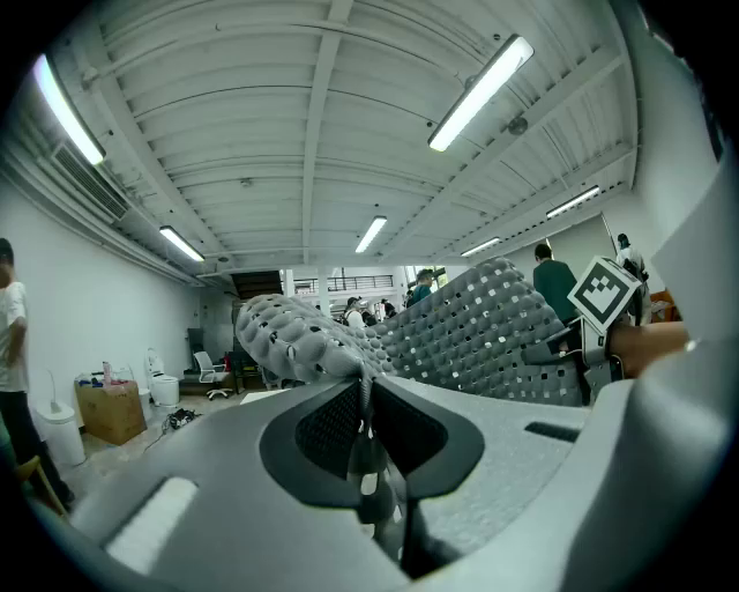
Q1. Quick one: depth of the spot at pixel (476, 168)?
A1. 154.7 cm

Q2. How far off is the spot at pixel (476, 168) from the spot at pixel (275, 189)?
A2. 232.3 cm

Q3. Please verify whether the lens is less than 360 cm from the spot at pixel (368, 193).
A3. yes

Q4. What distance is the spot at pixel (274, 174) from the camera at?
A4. 147.1 cm

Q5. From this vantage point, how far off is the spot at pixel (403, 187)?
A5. 201.6 cm

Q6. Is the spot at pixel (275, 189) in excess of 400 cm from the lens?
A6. no

